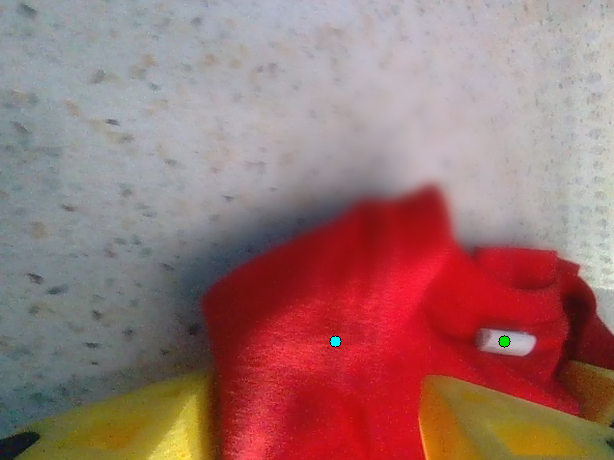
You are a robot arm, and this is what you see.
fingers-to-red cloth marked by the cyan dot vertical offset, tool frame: 8 mm up
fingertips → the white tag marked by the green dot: 101 mm
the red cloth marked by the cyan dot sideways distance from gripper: 4 mm to the right
